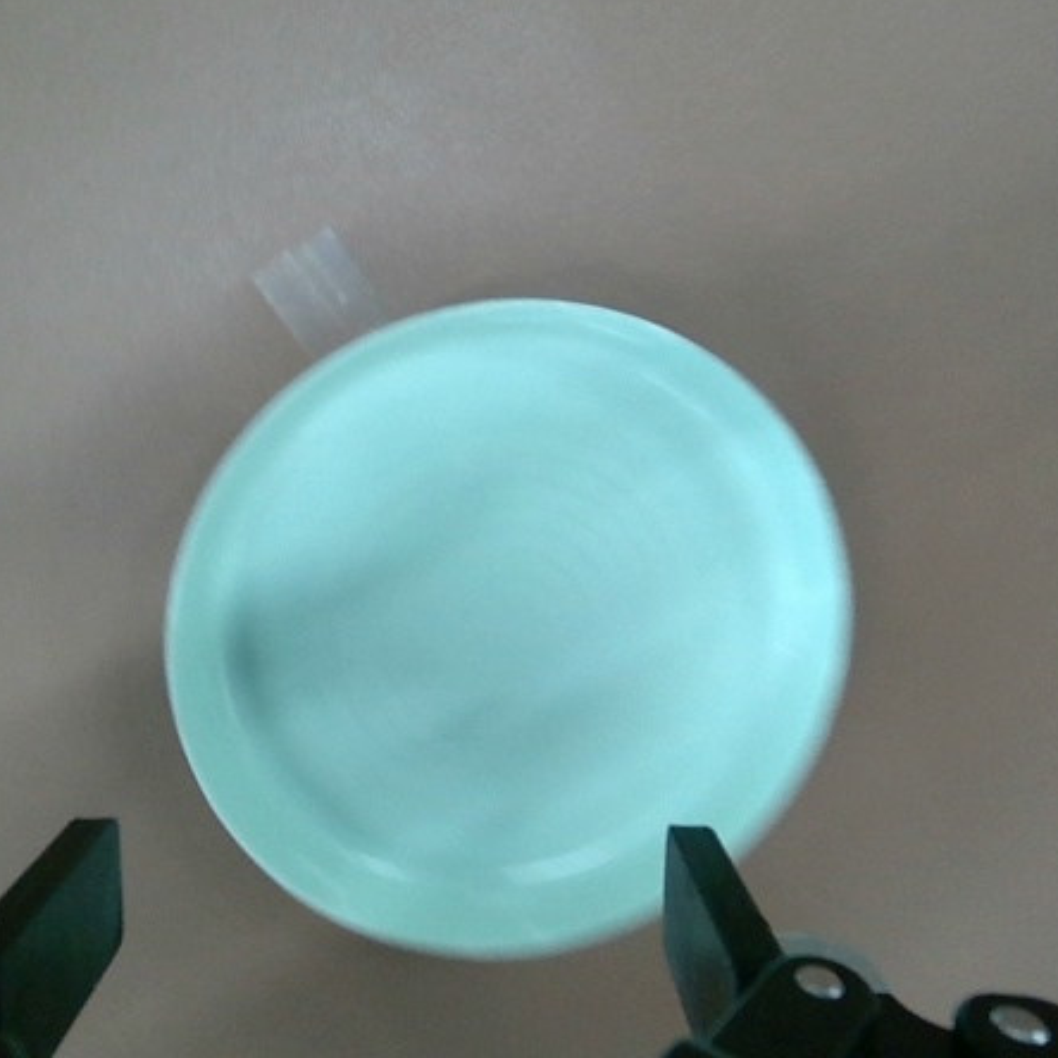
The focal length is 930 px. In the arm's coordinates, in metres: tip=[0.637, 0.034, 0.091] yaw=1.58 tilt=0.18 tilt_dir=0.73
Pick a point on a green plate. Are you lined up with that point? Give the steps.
Green plate: at (511, 604)
Spot straight below the gripper: (375, 660)
Offset right in the picture ≈ 0.036 m
Offset up in the picture ≈ 0.013 m
Picture right, in the arm's axes = (cos(yaw), sin(yaw)) = (cos(1.58), sin(1.58)) = (-0.009, 1.000)
Picture up, in the arm's axes = (-sin(yaw), cos(yaw)) = (-1.000, -0.009)
Move = offset right × picture right + offset up × picture up = 0.036 × (-0.009, 1.000) + 0.013 × (-1.000, -0.009) = (-0.013, 0.036) m
Target = tip + move = (0.637, 0.034) + (-0.013, 0.036) = (0.624, 0.070) m
Length of the move = √((-0.013)² + 0.036²) = 0.038 m
Lined up (within 0.02 m)? 0.038 ≥ 0.02, so no
